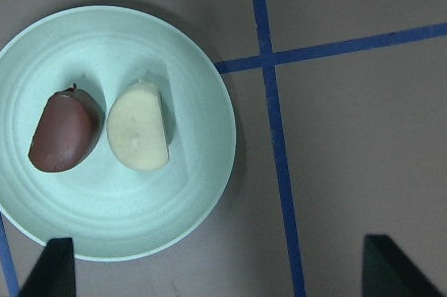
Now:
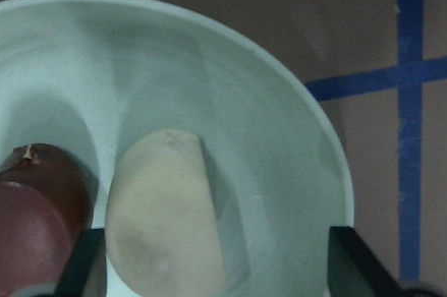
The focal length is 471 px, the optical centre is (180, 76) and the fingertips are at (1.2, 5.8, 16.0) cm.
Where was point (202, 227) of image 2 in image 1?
[155, 121]
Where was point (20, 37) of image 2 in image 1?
[73, 31]
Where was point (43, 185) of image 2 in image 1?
[78, 98]
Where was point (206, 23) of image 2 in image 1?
[159, 22]
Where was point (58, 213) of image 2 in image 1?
[85, 114]
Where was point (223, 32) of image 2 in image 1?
[167, 26]
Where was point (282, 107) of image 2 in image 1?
[199, 71]
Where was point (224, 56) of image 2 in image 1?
[170, 43]
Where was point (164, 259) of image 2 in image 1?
[135, 138]
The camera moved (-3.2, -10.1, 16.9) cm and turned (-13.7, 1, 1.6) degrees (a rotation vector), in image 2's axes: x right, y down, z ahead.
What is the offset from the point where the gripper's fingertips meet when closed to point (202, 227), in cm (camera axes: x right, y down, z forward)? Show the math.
In image 1: (155, 121)
Lens distortion: small
With the camera's turn undone = (155, 121) rotated by (13.7, -1, -1.6) degrees = (146, 9)
Disparity in y = 9 - 227 = -218 px
Pixels from centre = 9 - 76 = -67 px
Depth = (focal length * move down - pixels from centre * move ahead) / disparity = (471 * (-10.1) - (-67) * 16.9) / (-218) = (-4757.1 - (-1132.3)) / (-218) = -3624.8 / (-218) = 16.6 cm
Right of the camera = (x - centre x) * depth / focal length = (202 - 180) * 16.6 / 471 = 0.8 cm
Down from the camera = (y - centre y) * depth / focal length = (227 - 76) * 16.6 / 471 = 5.3 cm
Offset = (right, down, depth) - fingertips = (0.8, 5.3, 16.6) - (1.2, 5.8, 16.0) = (-0.4, -0.5, 0.6) cm
Between the fingers? maybe
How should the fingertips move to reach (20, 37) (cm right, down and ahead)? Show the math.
In image 1: (73, 31)
Lens distortion: small
With the camera's turn undone = (73, 31) rotated by (13.7, -1, -1.6) degrees = (55, -85)
Disparity in y = -85 - 37 = -122 px
Pixels from centre = -85 - 76 = -161 px
Depth = (focal length * move down - pixels from centre * move ahead) / disparity = (471 * (-10.1) - (-161) * 16.9) / (-122) = (-4757.1 - (-2720.9)) / (-122) = -2036.2 / (-122) = 16.7 cm
Right of the camera = (x - centre x) * depth / focal length = (20 - 180) * 16.7 / 471 = -5.7 cm
Down from the camera = (y - centre y) * depth / focal length = (37 - 76) * 16.7 / 471 = -1.4 cm
Offset = (right, down, depth) - fingertips = (-5.7, -1.4, 16.7) - (1.2, 5.8, 16.0) = (-6.9, -7.2, 0.7) cm
Between the fingers? no
